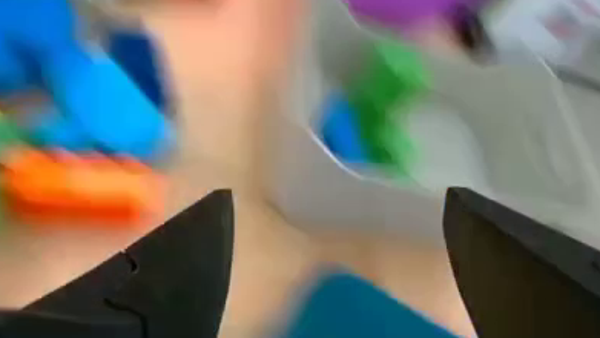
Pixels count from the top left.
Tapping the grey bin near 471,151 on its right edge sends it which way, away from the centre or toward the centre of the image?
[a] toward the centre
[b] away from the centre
[a]
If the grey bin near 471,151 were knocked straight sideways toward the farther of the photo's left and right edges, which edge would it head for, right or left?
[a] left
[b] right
[a]
